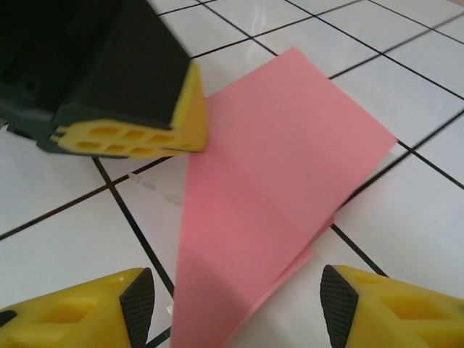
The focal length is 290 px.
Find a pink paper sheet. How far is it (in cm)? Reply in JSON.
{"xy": [293, 145], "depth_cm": 16.2}
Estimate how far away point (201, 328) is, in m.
0.122
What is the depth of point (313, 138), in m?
0.168
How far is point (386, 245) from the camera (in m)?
0.172
